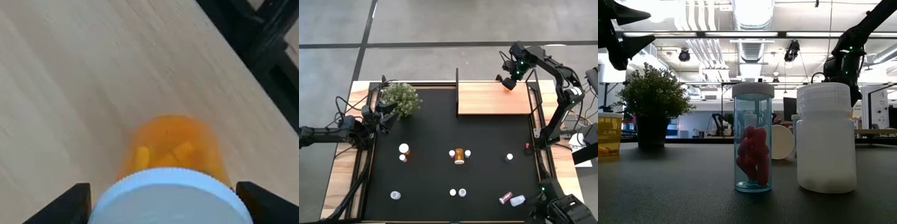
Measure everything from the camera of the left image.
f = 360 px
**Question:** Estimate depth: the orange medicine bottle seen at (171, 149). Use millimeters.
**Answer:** 144mm

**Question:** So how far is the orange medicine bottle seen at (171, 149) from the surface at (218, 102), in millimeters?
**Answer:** 30mm

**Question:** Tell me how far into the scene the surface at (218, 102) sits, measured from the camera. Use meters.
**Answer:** 0.156m

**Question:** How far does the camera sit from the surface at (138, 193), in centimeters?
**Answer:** 8.3cm

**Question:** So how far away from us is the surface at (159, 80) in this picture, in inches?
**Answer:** 6.2in

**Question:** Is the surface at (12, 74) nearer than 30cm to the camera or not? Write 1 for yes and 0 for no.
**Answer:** 1

